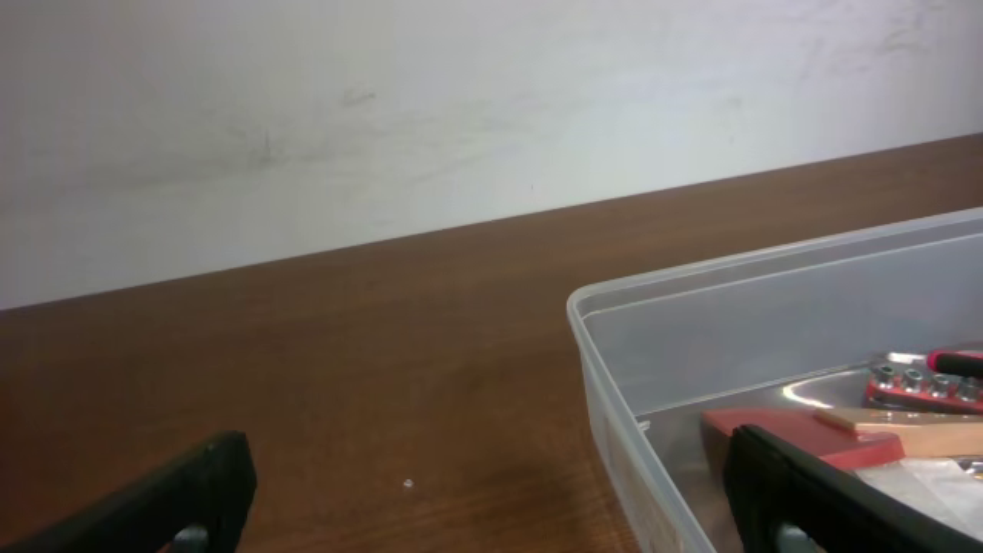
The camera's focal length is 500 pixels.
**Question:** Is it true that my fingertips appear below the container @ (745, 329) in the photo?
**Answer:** Yes.

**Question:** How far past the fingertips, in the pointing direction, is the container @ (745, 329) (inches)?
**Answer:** 7.5 in.

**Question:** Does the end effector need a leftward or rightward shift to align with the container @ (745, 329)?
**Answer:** Right.

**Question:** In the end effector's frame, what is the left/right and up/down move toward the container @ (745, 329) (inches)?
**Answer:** 6.1 in to the right, then 3.6 in down.

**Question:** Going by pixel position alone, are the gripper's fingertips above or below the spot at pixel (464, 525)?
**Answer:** Above.

